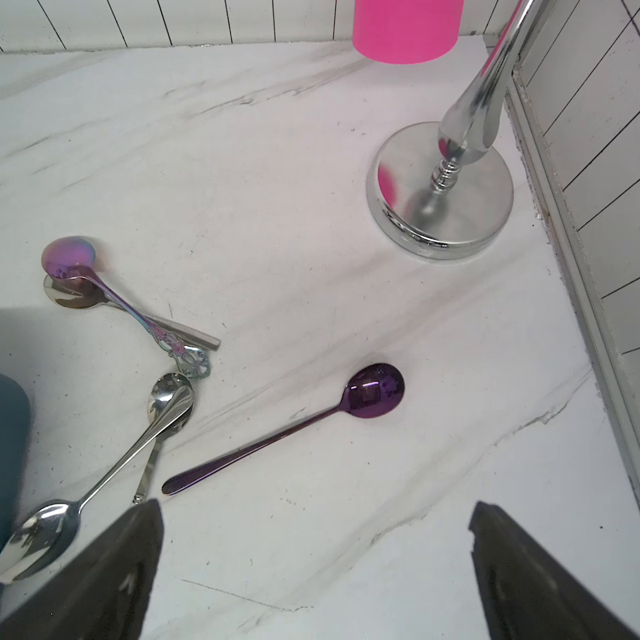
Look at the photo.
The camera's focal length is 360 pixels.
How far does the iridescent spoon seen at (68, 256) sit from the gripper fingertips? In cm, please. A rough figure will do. 35
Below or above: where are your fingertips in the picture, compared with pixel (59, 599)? above
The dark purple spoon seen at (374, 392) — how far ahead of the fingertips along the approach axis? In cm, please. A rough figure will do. 17
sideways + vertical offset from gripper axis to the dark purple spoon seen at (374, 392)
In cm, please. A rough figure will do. right: 5, down: 9
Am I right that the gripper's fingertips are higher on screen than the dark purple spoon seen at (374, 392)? no
